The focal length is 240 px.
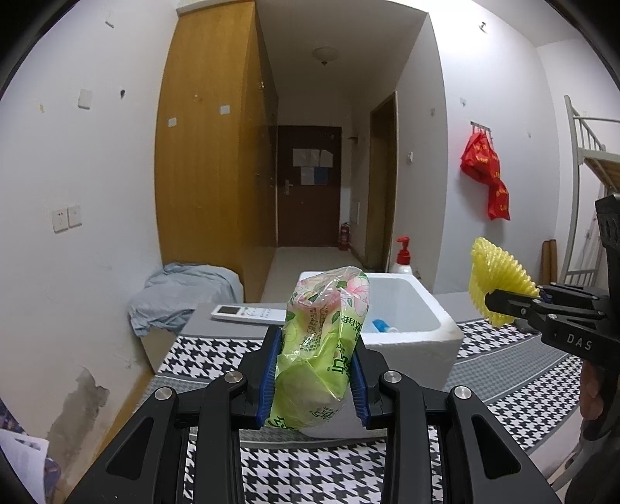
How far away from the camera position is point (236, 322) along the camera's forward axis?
50.5 cm

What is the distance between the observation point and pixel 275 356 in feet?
0.31

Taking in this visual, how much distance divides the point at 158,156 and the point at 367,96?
8.726 feet

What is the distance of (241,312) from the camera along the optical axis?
1.707 ft

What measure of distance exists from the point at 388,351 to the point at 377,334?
19 millimetres

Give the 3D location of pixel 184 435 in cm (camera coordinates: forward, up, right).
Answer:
(6.1, -5.9, -4.5)

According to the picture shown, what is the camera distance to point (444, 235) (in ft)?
4.44

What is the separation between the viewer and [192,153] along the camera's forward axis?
1192 mm

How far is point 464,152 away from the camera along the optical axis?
44.22 inches

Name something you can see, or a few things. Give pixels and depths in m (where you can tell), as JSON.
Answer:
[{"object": "yellow net", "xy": [498, 279]}, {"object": "green floral tissue pack", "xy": [326, 333], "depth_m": 0.096}, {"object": "white foam box", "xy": [419, 310], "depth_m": 0.276}, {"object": "white remote", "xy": [250, 313], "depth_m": 0.516}]

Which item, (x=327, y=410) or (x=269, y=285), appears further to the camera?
(x=269, y=285)

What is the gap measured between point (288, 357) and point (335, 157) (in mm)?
3963

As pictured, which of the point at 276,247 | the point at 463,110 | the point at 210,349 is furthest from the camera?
the point at 276,247

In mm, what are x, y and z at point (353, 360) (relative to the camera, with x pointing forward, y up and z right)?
(92, -37, 17)

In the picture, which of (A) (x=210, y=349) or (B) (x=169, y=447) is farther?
(A) (x=210, y=349)

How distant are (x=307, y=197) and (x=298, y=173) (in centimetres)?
42.5

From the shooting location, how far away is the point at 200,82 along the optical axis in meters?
1.02

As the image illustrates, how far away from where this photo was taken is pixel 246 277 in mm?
1598
